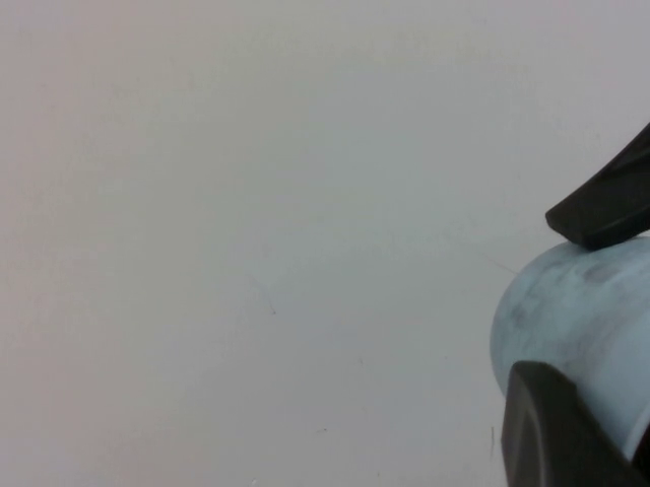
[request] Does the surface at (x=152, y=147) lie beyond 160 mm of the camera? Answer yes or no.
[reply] yes
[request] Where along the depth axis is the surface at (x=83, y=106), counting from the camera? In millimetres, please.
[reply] 320
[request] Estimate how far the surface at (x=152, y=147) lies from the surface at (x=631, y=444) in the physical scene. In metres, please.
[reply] 0.28
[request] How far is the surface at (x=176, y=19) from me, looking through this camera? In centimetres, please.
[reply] 32
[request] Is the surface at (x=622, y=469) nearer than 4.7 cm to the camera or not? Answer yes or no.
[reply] no
